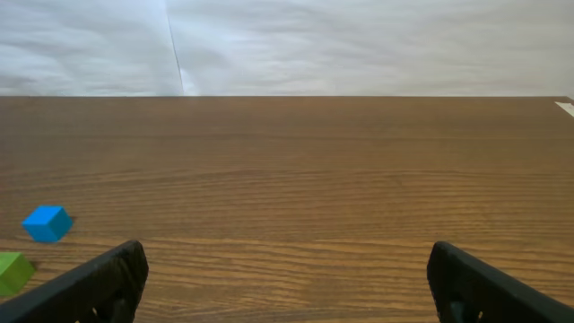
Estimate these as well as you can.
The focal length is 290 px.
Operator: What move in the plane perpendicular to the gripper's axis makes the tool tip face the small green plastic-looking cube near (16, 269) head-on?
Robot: Roughly 9.3 inches to the left and 5.0 inches down.
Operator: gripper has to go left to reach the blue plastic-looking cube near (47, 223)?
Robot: yes
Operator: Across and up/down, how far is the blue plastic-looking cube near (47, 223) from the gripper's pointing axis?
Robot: The alignment correction needed for the blue plastic-looking cube near (47, 223) in the gripper frame is 9.6 inches to the left and 4.6 inches down.
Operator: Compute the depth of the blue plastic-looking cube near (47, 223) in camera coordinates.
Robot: I'd estimate 11.6 inches.
